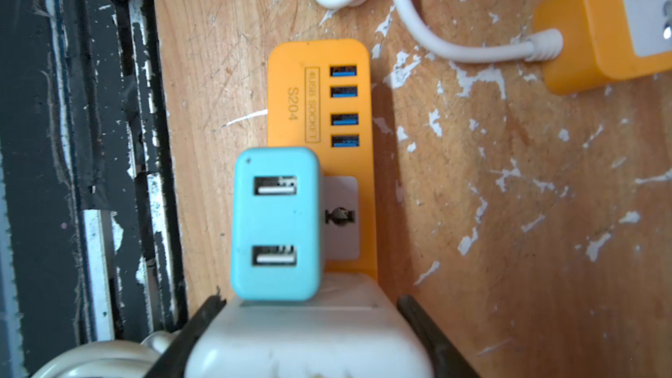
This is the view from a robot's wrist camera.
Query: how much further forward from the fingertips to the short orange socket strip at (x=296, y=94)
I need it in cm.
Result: 7.0 cm
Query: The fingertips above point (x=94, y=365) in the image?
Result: Yes
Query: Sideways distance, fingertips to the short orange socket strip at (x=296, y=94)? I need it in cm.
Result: 0.8 cm left
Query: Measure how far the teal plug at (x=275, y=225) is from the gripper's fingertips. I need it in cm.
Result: 3.8 cm
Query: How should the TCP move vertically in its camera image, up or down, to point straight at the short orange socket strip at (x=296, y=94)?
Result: Up
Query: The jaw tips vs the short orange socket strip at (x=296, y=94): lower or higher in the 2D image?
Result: Lower
